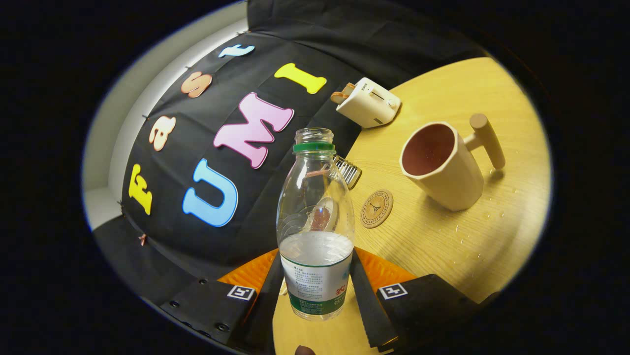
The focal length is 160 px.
Quick one: depth of pixel 315,143?
Options: 6.7 inches | 4.2 inches | 10.7 inches
Answer:
4.2 inches
Which is closest to the camera between the white toaster seen at 369,102 and the cup seen at 443,167?
Options: the white toaster | the cup
Answer:
the cup
The uncapped plastic bottle seen at 316,222 is how far from the camera?
Options: 4.0 inches | 2.4 inches
Answer:
4.0 inches
